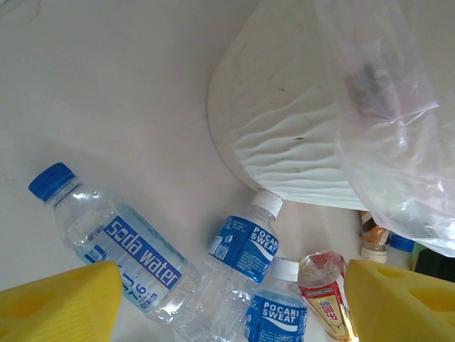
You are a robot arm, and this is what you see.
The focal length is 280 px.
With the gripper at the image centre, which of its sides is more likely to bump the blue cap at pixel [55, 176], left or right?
left
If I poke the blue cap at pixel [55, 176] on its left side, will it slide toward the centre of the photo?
yes
